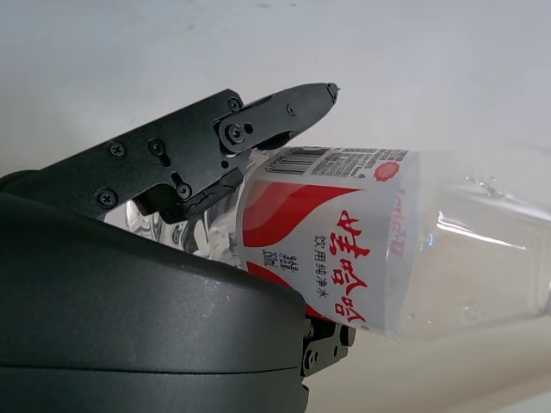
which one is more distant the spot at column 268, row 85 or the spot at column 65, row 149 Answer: The spot at column 268, row 85 sits farther back.
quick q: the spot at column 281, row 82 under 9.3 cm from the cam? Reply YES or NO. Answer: NO
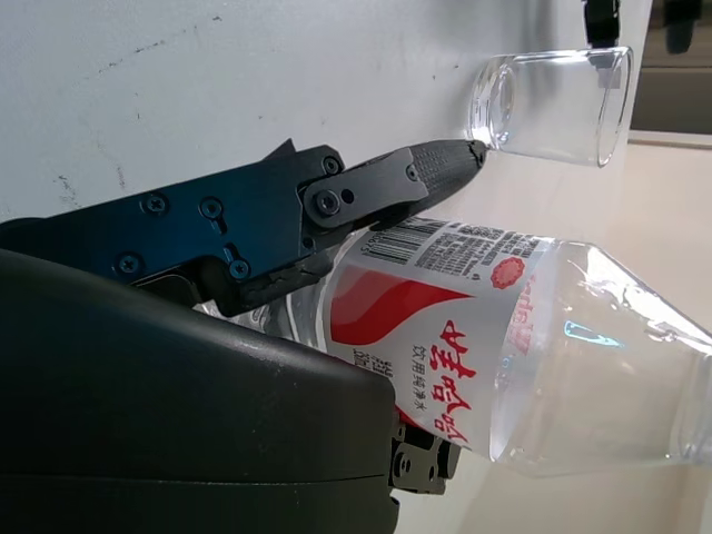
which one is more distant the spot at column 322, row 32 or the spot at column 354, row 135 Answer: The spot at column 354, row 135 sits farther back.
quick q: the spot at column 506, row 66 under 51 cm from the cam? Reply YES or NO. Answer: YES
